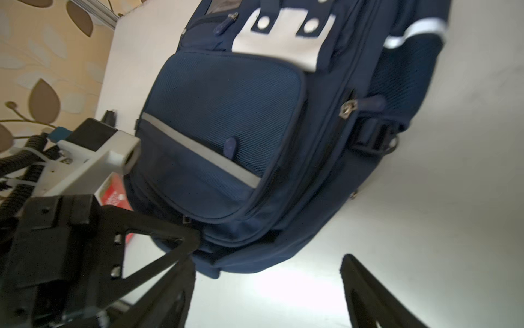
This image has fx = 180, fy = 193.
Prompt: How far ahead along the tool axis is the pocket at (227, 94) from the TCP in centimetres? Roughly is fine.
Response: Approx. 14 centimetres.

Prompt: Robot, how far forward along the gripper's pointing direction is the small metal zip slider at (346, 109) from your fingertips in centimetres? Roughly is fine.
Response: Approx. 10 centimetres.

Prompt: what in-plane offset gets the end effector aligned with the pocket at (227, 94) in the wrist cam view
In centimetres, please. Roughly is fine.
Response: Left: 4 centimetres / up: 6 centimetres.

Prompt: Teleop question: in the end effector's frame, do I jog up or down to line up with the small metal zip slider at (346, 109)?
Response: Up.

